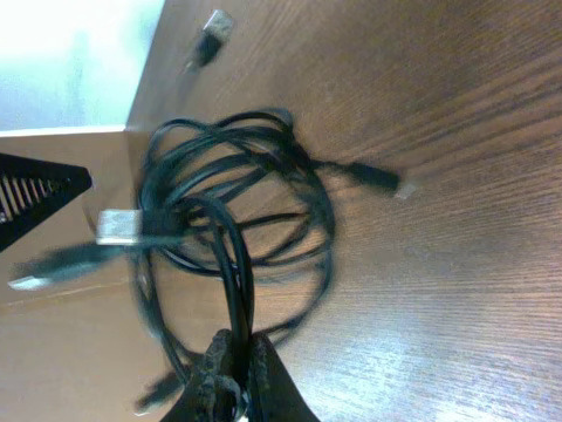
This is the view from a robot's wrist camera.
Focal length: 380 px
Can you tell how far the point at (170, 130) is from the camera? [centimetres] Round it. Answer in JSON.
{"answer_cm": 66}
distance camera the point at (305, 138)
[centimetres] Round it. Answer in JSON.
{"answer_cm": 33}
What's the camera's distance to the point at (258, 387)? [centimetres] Round it. Answer in JSON.
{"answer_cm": 7}
